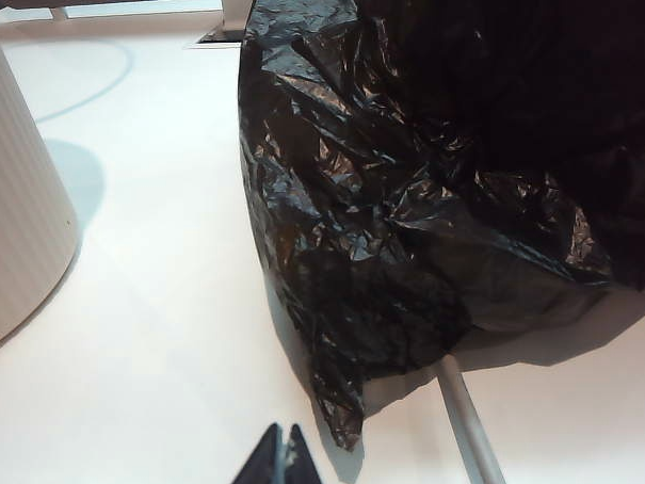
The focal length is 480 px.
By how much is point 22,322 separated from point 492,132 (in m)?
0.267

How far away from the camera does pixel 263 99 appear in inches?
8.23

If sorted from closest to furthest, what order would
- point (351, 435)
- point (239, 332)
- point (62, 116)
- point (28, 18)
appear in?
point (351, 435)
point (239, 332)
point (62, 116)
point (28, 18)

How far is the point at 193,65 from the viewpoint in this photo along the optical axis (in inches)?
22.14

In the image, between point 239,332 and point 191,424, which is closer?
point 191,424

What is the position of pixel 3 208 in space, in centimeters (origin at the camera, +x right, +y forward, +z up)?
(-16.3, 25.0, 1.7)

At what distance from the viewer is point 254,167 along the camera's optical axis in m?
0.203

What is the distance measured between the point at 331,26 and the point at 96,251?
20.5 centimetres

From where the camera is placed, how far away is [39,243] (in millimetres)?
276

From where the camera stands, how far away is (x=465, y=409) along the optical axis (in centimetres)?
19.5

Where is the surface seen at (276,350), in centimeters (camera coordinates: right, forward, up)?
(-2.3, 24.1, -5.4)

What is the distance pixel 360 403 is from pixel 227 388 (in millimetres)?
82

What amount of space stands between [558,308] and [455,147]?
79 mm

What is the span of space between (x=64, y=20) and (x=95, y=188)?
56.7 centimetres

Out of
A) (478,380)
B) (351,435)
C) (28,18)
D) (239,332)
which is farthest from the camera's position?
(28,18)

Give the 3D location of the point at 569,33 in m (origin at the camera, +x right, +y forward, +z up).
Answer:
(0.089, 0.173, 0.075)

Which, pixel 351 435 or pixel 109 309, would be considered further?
pixel 109 309

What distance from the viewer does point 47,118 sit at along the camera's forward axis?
0.491 metres

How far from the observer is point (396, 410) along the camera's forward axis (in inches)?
8.24

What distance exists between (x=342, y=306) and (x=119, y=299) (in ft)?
0.544

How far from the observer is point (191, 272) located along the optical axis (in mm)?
292

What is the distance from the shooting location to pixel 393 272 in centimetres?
17.6

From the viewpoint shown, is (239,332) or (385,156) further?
(239,332)
